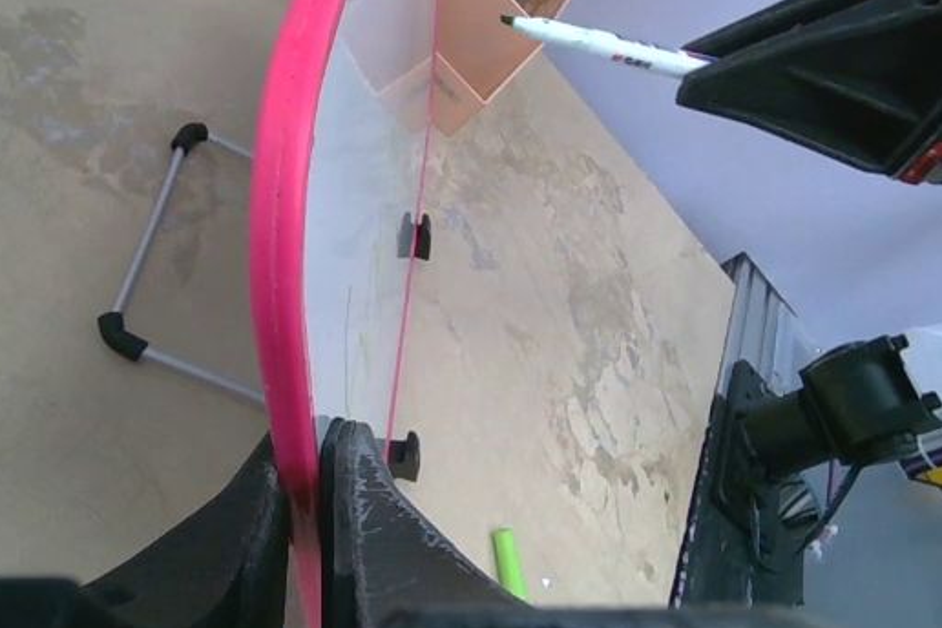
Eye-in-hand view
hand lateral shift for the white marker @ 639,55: Right: 4 in
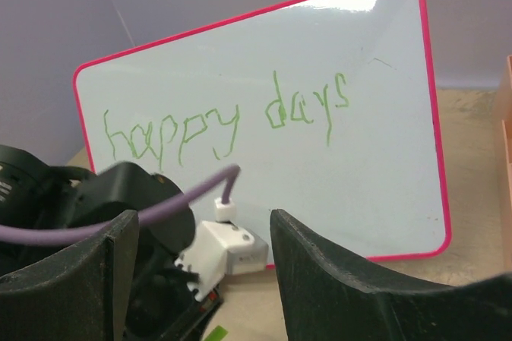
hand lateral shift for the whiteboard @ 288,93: Right: 4 in
